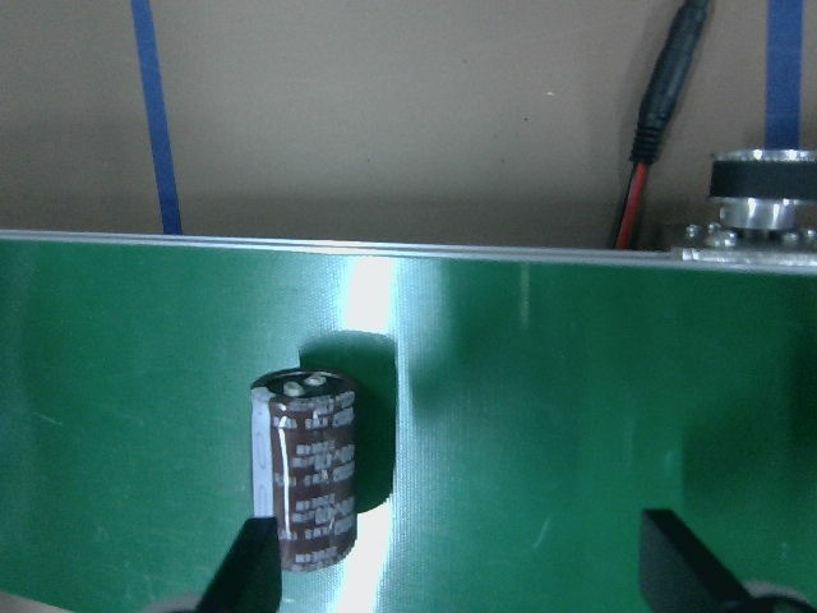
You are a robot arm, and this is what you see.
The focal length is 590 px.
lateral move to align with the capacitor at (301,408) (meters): left by 0.042
